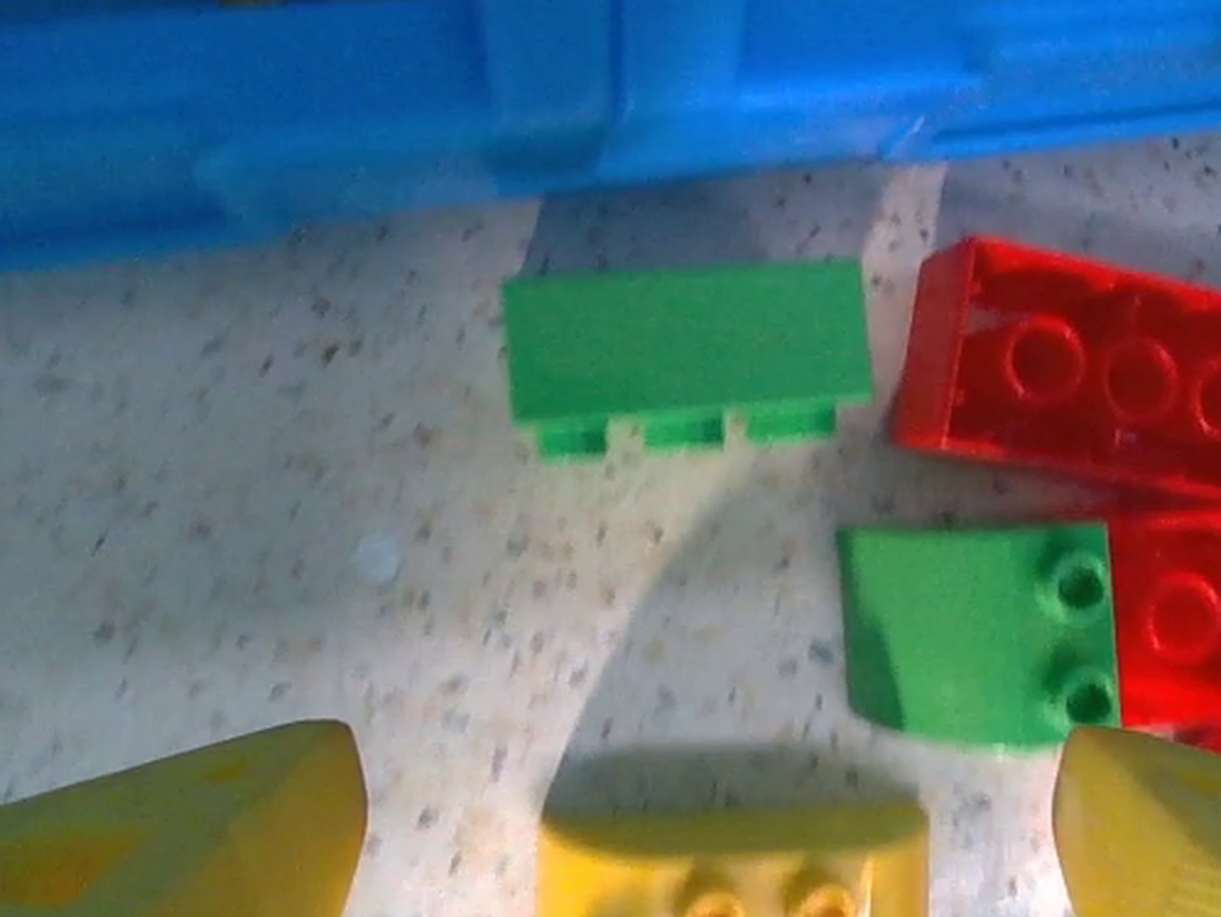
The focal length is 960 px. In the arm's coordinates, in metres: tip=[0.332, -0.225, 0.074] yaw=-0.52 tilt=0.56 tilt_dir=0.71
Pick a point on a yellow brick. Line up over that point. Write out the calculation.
Yellow brick: pixel (731, 908)
Going straight down, the gripper lands at: (629, 661)
Error right in the image ≈ 0.012 m
Error up in the image ≈ -0.030 m
Image right, in the arm's axes = (cos(yaw), sin(yaw)) = (cos(-0.52), sin(-0.52)) = (0.868, -0.497)
Image up, in the arm's axes = (-sin(yaw), cos(yaw)) = (0.497, 0.868)
Move = error right · image right + error up · image up = 0.012 · (0.868, -0.497) + (-0.030) · (0.497, 0.868) = (-0.004, -0.032) m
Goal = tip + move = (0.332, -0.225) + (-0.004, -0.032) = (0.328, -0.257) m
Distance to move = √((-0.004)² + (-0.032)²) = 0.032 m
Lined up before the move (within 0.02 m)? 0.032 ≥ 0.02, so no
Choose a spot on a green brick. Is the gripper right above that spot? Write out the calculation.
Green brick: pixel (682, 351)
Going straight down, the gripper lands at: (629, 661)
Error right in the image ≈ 0.002 m
Error up in the image ≈ 0.046 m
Image right, in the arm's axes = (cos(yaw), sin(yaw)) = (cos(-0.52), sin(-0.52)) = (0.868, -0.497)
Image up, in the arm's axes = (-sin(yaw), cos(yaw)) = (0.497, 0.868)
Move = error right · image right + error up · image up = 0.002 · (0.868, -0.497) + 0.046 · (0.497, 0.868) = (0.025, 0.039) m
Goal = tip + move = (0.332, -0.225) + (0.025, 0.039) = (0.357, -0.186) m
Distance to move = √(0.025² + 0.039²) = 0.046 m
Lined up (within 0.02 m)? 0.046 ≥ 0.02, so no
